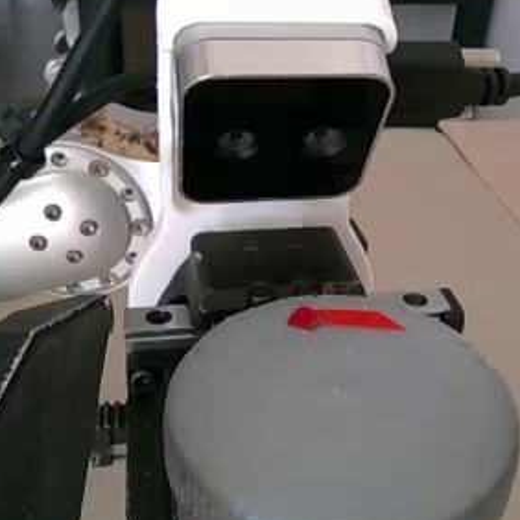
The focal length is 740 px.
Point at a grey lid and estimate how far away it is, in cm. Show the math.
Pixel: (343, 458)
Edge pixels: (166, 444), (519, 444)
Size in pixels = 519 - 166 = 353 px
Actual size ≈ 4.4 cm
Distance = focal length × actual size / size in pixels = 740 × 4.4 / 353 = 9.2 cm
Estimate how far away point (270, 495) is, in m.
0.082
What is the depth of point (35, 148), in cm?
16.1
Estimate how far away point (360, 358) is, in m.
0.101
